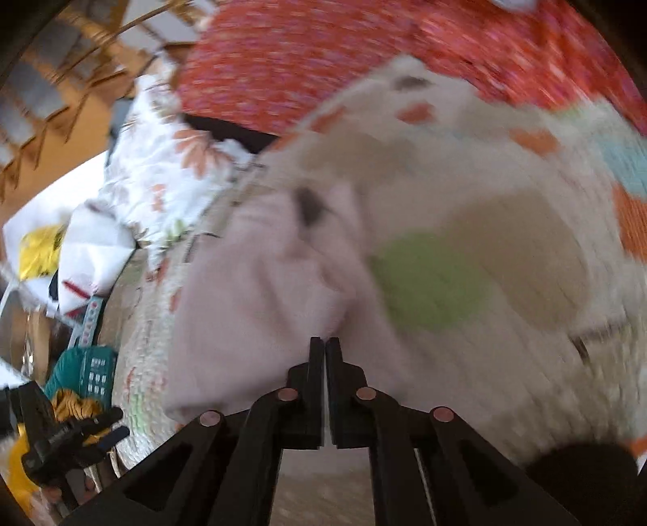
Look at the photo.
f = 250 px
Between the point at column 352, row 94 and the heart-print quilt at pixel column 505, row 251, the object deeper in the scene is the point at column 352, row 94.
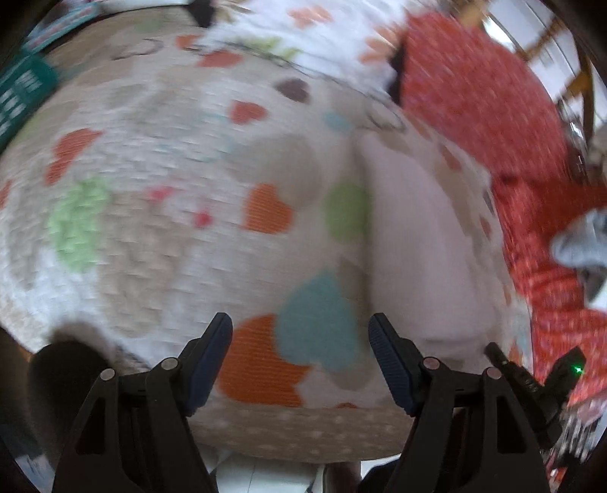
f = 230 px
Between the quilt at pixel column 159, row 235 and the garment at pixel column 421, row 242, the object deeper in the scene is the garment.
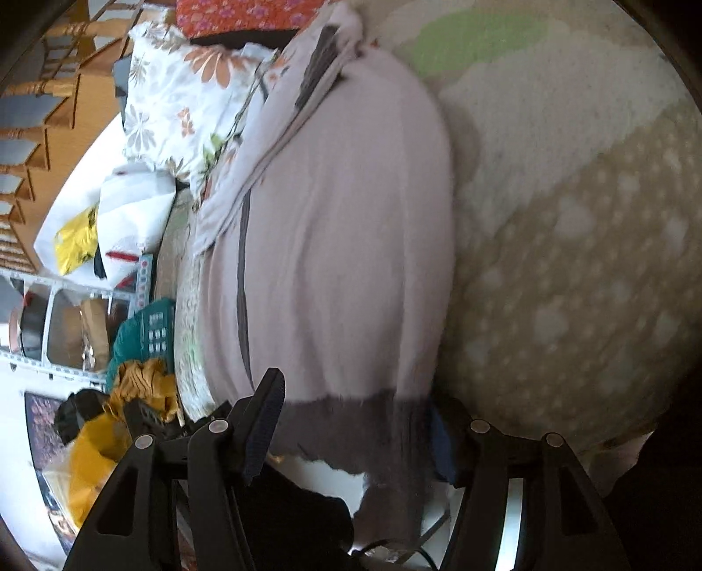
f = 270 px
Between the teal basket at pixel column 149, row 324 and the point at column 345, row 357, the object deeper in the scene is the teal basket at pixel column 149, row 324.
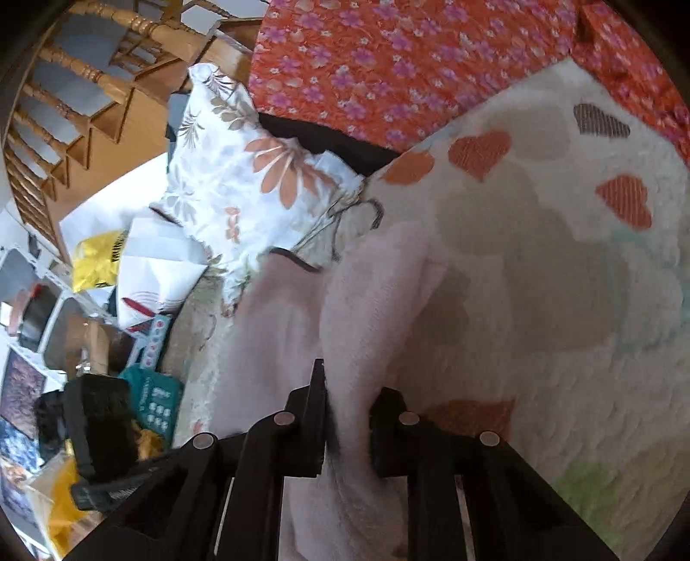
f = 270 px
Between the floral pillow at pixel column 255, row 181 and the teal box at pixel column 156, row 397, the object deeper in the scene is the teal box.
